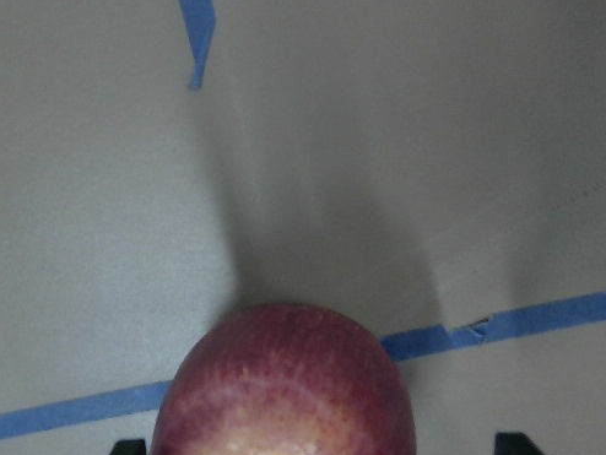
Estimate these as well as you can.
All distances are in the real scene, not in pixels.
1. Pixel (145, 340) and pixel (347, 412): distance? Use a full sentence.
A straight line from pixel (145, 340) to pixel (347, 412) would be 90 millimeters long.
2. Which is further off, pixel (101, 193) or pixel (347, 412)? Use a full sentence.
Given pixel (101, 193) and pixel (347, 412), the farther one from the lens is pixel (101, 193).
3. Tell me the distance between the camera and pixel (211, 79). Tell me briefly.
Pixel (211, 79) is at a depth of 181 millimeters.
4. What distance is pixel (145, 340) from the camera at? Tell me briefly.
Along the camera's viewing axis, pixel (145, 340) is 198 millimeters out.
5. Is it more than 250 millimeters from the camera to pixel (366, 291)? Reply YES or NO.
NO
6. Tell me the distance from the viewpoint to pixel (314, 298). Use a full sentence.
Relative to the camera, pixel (314, 298) sits at a depth of 192 millimeters.
